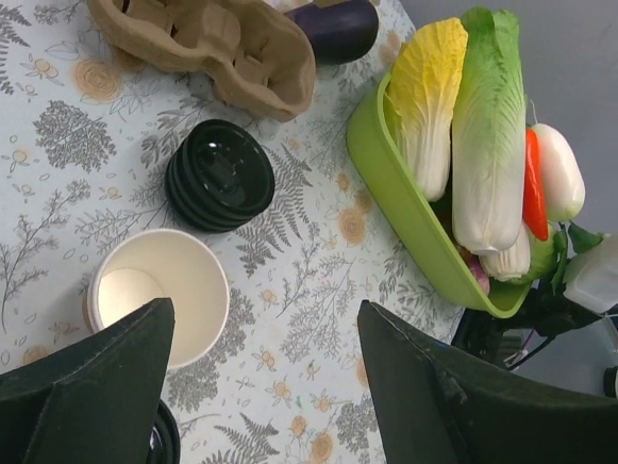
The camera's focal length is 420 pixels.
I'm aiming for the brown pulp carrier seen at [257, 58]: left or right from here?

Left, that's it.

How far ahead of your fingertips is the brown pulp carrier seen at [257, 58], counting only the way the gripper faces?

Estimated 35.7 cm.

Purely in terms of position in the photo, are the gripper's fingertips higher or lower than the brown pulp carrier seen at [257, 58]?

The gripper's fingertips are lower in the photo.

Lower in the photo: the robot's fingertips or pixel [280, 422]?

In the photo, pixel [280, 422] appears lower than the robot's fingertips.

